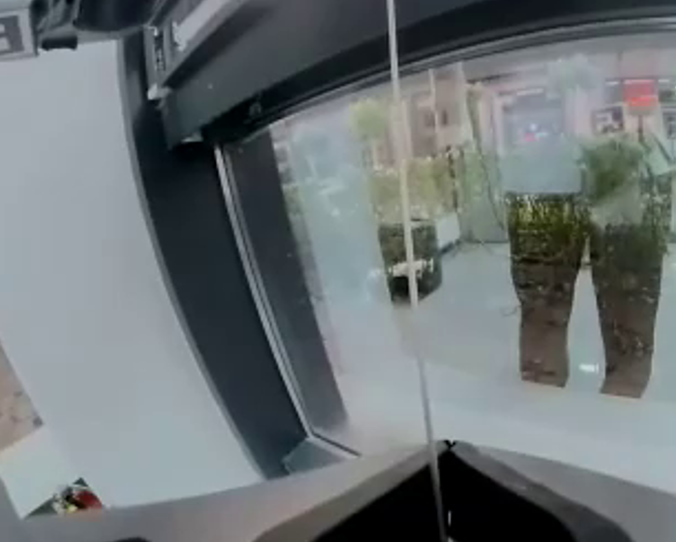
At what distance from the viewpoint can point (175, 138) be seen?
0.448 metres

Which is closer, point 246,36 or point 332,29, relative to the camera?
point 332,29

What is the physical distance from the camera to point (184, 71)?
36.5 cm

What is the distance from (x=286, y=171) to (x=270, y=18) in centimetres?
30.3

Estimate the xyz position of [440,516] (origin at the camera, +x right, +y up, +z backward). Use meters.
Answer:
(0.028, -0.080, -0.090)

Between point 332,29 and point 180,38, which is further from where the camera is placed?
point 180,38

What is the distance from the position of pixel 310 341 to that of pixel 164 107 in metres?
0.431

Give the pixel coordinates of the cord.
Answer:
(400, 147)

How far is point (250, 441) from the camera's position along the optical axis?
0.566 meters

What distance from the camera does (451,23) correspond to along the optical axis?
0.568 feet

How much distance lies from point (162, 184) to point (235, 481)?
513 millimetres

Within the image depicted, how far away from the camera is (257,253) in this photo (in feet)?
1.837

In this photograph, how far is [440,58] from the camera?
0.230 meters

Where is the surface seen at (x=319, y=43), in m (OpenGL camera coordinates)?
(-0.023, 0.168, -0.231)

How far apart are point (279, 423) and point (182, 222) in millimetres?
369

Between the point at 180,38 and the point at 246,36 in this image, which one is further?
the point at 180,38

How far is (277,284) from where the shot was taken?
0.580 metres

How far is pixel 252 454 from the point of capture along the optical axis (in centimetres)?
56.8
